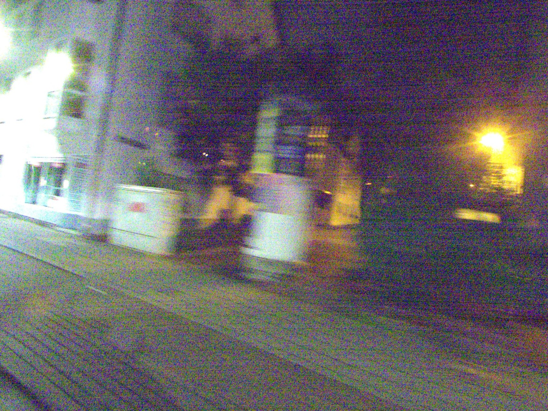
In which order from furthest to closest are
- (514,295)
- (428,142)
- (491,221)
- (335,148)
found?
(335,148) > (428,142) > (491,221) > (514,295)

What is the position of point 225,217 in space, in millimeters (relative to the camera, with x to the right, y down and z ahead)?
(-2101, 515, 14844)

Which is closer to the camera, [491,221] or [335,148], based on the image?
[491,221]

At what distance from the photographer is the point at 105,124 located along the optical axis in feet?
33.5

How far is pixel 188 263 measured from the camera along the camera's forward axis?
8.17m

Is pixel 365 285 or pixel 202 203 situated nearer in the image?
pixel 365 285

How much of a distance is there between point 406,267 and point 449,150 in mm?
2215

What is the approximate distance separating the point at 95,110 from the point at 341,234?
13.9 metres

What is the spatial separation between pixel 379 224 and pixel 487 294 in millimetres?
1778

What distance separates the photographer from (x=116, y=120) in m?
10.3

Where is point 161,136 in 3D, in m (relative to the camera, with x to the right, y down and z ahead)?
(-3.81, -2.26, 11.76)

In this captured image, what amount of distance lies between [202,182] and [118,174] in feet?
8.50

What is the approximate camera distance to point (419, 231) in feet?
16.4

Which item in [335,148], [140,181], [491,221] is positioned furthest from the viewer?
[335,148]

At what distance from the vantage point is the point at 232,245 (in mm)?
11050

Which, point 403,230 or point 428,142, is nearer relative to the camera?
point 403,230

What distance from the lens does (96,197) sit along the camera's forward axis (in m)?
10.1

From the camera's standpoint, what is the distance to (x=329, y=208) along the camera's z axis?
27.1m

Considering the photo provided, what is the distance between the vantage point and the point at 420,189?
18.4 feet

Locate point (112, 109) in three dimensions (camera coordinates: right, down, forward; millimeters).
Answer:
(-4699, -2706, 10190)

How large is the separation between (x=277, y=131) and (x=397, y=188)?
3117 millimetres

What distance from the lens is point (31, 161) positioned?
1295cm

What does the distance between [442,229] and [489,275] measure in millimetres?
846
